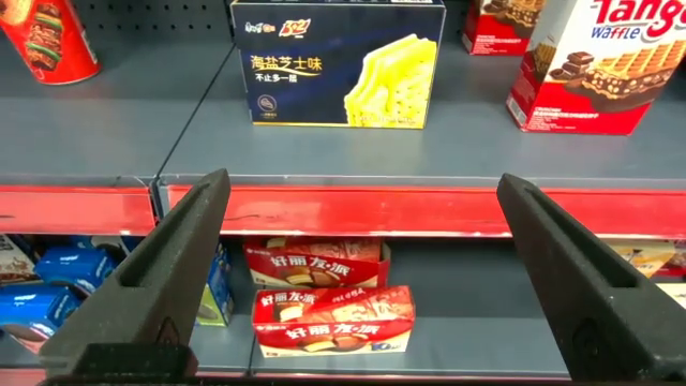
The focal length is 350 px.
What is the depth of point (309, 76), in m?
0.302
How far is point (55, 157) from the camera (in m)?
0.304
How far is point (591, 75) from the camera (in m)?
0.287
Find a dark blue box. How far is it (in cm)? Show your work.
Location: (338, 62)
Edge pixels: (241, 64), (435, 64)
Size in the image = 435 - 241 = 194 px
Real size ≈ 16.2 cm
Distance from the camera = focal length · real size / size in the image = 350 · 16.2 / 194 = 29.2 cm
